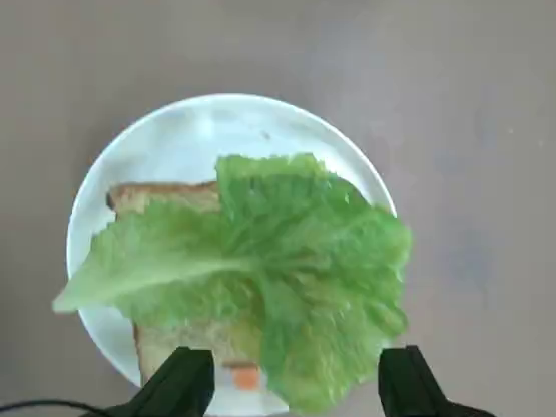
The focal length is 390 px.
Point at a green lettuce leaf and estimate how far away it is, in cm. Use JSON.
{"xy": [299, 262], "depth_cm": 19.2}
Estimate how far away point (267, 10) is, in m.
0.211
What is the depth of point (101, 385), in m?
0.242
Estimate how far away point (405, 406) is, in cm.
10.0
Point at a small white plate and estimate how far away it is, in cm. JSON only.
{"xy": [174, 144], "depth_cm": 21.0}
